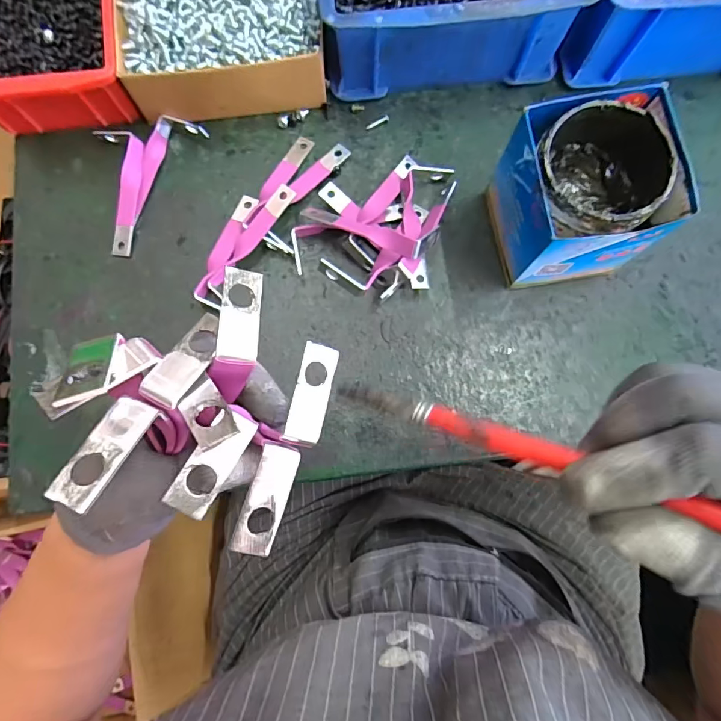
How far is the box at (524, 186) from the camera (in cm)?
32.7
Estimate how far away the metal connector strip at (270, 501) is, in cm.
16.6
